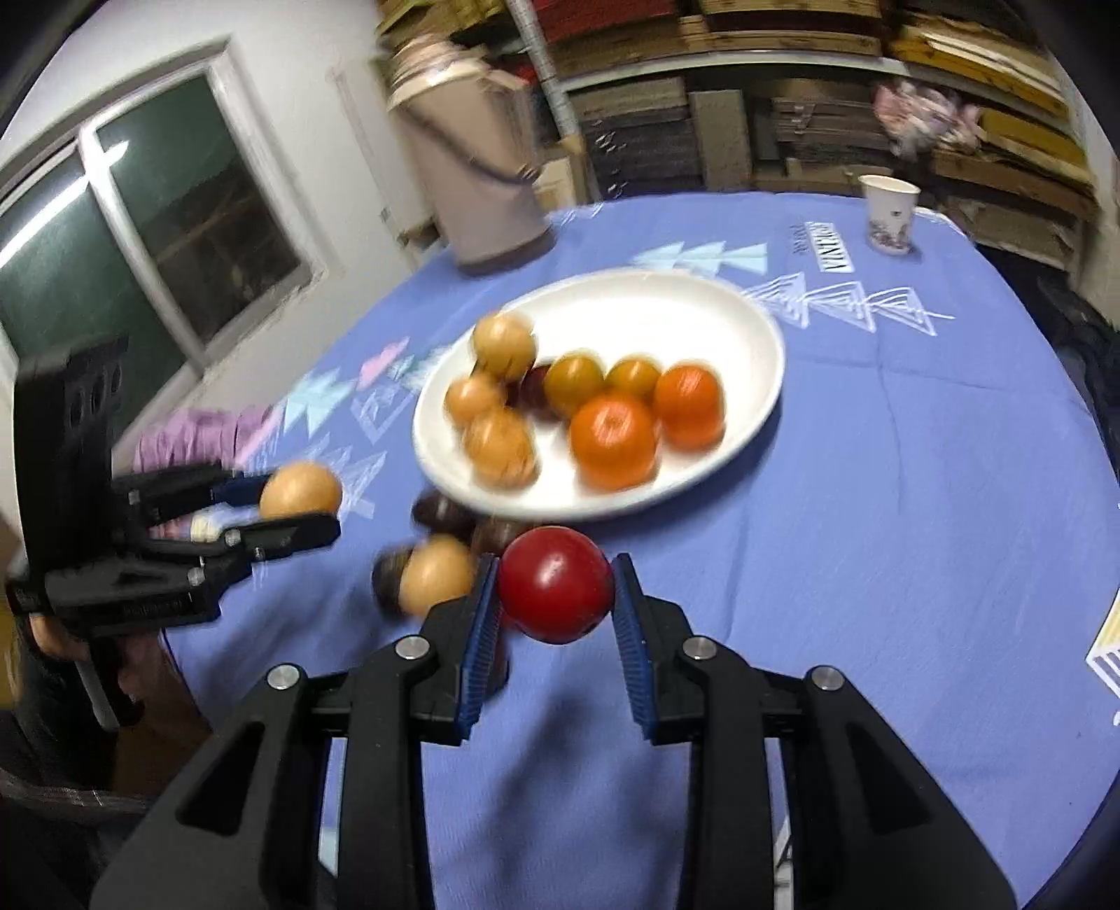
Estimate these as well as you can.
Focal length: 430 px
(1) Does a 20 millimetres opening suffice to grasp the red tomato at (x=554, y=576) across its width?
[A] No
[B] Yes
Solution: A
